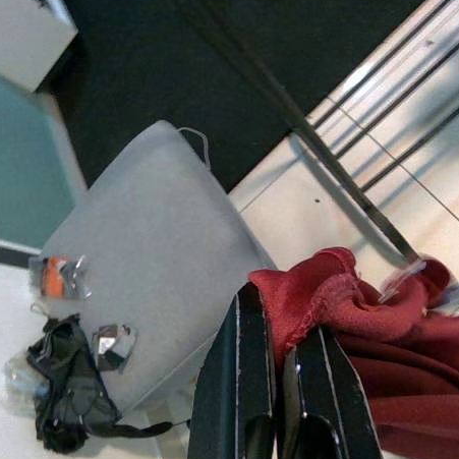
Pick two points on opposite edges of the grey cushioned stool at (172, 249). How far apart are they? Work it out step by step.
Physical size ≈ 44.6 cm
Edges: (80, 319), (232, 205)
Size in the image = √((232 - 80)² + (319 - 205)²) = 190 px
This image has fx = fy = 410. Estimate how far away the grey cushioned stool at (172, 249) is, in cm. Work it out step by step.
Depth = focal length × physical size / size in the image = 410 × 44.6 / 190 = 96.2 cm
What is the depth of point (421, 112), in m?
1.043
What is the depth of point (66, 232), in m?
1.106
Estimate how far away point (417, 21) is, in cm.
110.5
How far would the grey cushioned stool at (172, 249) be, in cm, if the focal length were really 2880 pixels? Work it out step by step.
Depth = focal length × physical size / size in the image = 2880 × 44.6 / 190 = 676.0 cm
